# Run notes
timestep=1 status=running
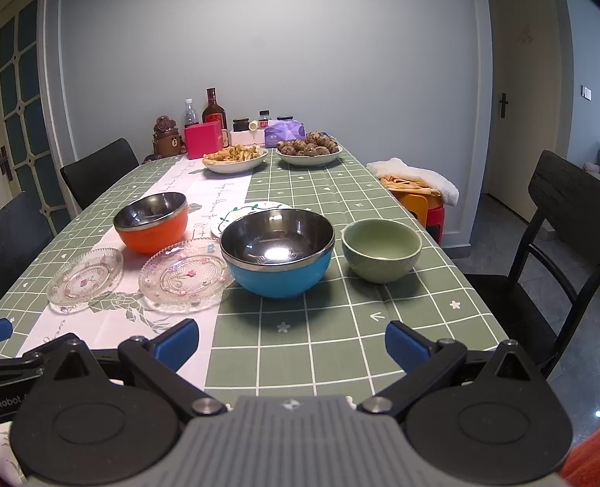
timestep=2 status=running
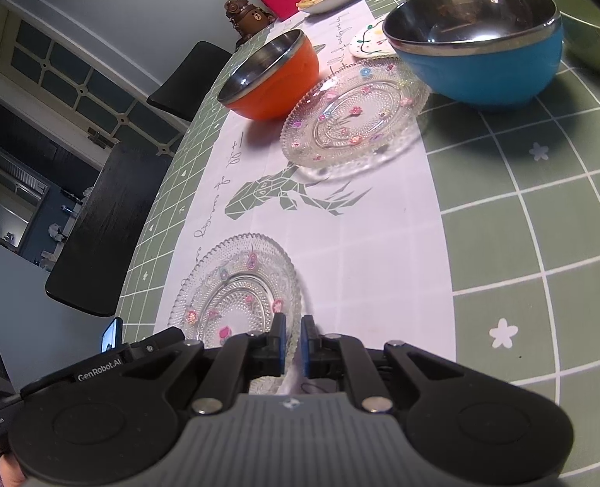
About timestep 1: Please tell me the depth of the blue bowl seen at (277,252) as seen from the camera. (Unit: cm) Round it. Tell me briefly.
Looks like 35cm.
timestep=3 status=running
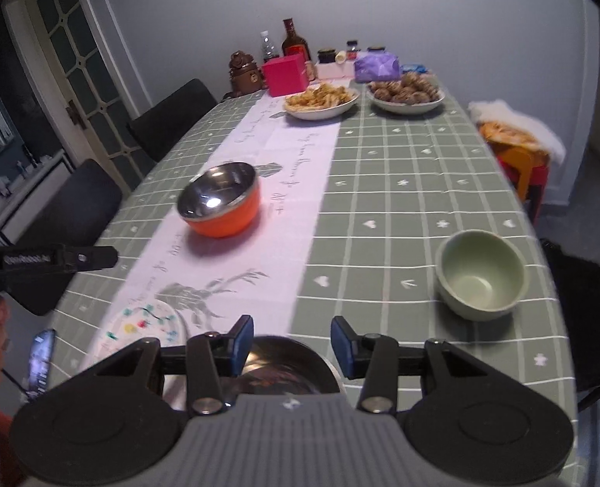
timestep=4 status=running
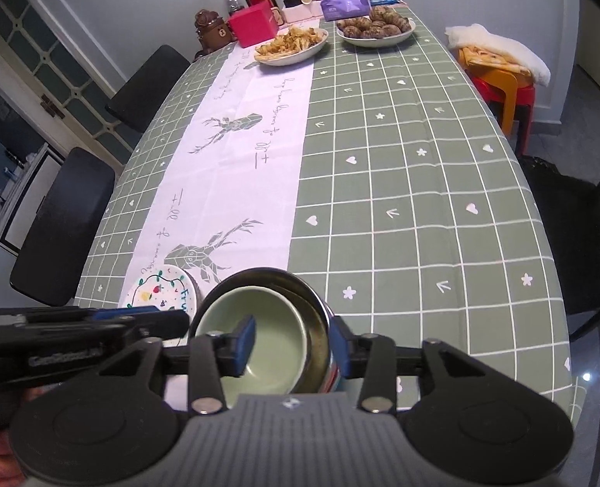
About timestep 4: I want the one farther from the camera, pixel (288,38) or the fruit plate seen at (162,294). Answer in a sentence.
Pixel (288,38) is farther.
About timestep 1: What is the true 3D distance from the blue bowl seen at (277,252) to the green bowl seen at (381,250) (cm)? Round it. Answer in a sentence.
My estimate is 14cm.
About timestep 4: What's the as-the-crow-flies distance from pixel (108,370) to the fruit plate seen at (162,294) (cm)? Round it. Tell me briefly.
Looks like 31cm.
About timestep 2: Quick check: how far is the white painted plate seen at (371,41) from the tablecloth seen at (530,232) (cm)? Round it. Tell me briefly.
Close to 30cm.
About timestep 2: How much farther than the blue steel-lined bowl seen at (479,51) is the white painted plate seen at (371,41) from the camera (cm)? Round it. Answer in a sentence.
It's 19cm farther away.
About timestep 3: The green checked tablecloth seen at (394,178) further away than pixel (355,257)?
yes
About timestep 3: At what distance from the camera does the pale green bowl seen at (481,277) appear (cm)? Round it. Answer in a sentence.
It's roughly 27cm from the lens.
